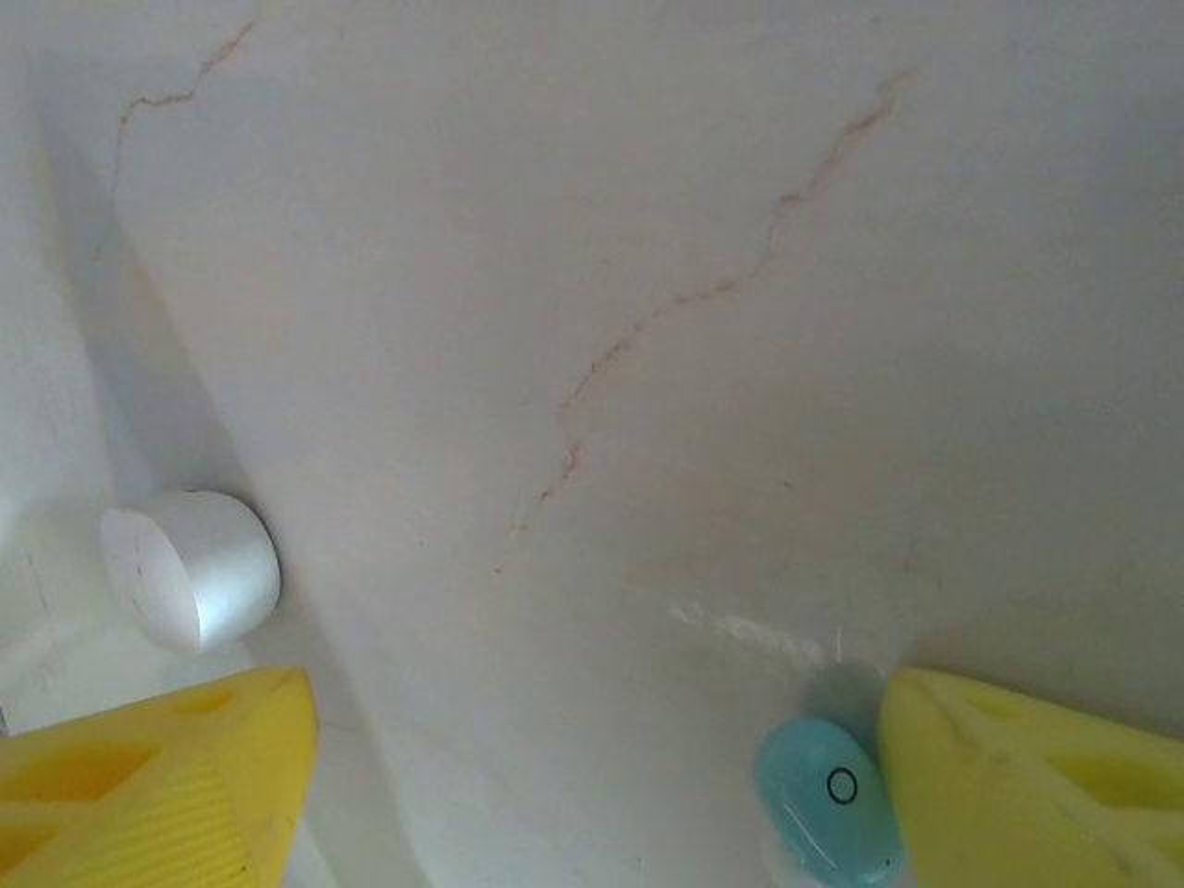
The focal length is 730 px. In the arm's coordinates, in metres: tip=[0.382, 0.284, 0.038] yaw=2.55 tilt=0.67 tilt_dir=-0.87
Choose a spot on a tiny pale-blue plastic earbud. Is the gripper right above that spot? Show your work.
Tiny pale-blue plastic earbud: at (820, 787)
Spot straight below the gripper: (688, 630)
Error right in the picture: about 0.026 m
Error up in the picture: about -0.006 m
Picture right, in the arm's axes = (cos(yaw), sin(yaw)) = (cos(2.55), sin(2.55)) = (-0.830, 0.558)
Picture up, in the arm's axes = (-sin(yaw), cos(yaw)) = (-0.558, -0.830)
Move = error right * picture right + error up * picture up = 0.026 * (-0.830, 0.558) + (-0.006) * (-0.558, -0.830) = (-0.018, 0.019) m
New position = tip + move = (0.382, 0.284) + (-0.018, 0.019) = (0.364, 0.303) m
Length of the move = sqrt((-0.018)^2 + 0.019^2) = 0.026 m
Lined up (within 0.02 m)? 0.026 >= 0.02, so no
